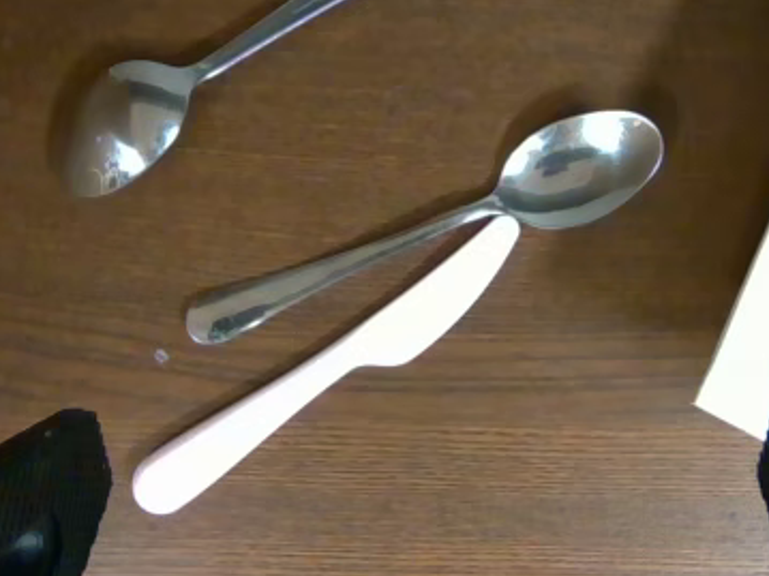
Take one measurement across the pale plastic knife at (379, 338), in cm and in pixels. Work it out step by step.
Real size ≈ 17.2 cm
Opposite edges: (140, 503), (511, 249)
Size in the image = sqrt((511 - 140)^2 + (503 - 249)^2) = 450 px
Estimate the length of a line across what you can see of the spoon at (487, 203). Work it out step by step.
Real size ≈ 20.0 cm
Opposite edges: (188, 316), (661, 139)
Size in the image = sqrt((661 - 188)^2 + (316 - 139)^2) = 505 px
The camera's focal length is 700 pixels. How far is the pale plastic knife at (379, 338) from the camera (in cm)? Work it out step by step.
Depth = focal length * real size / size in the image = 700 * 17.2 / 450 = 26.8 cm
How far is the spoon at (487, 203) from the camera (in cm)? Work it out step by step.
Depth = focal length * real size / size in the image = 700 * 20.0 / 505 = 27.7 cm
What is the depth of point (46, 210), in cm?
27.3
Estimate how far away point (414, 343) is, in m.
0.270
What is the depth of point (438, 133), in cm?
28.2
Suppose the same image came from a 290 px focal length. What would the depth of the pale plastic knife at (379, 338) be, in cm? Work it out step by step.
Depth = focal length * real size / size in the image = 290 * 17.2 / 450 = 11.1 cm
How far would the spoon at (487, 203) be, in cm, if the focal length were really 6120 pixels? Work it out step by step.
Depth = focal length * real size / size in the image = 6120 * 20.0 / 505 = 242.4 cm
